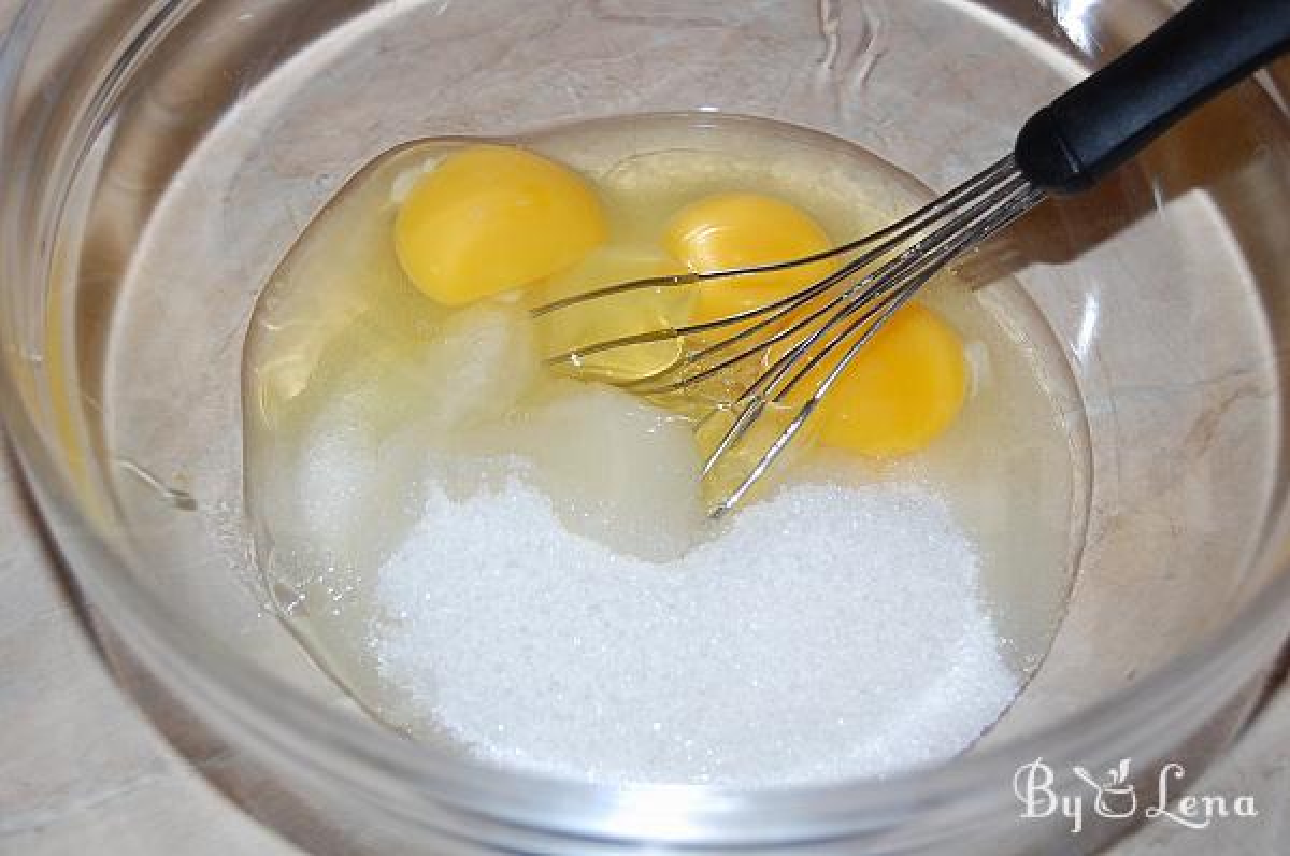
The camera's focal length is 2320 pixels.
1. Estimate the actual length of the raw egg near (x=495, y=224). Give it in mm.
42 mm
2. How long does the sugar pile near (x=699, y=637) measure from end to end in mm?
115 mm
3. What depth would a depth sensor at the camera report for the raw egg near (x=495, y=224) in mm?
466 mm
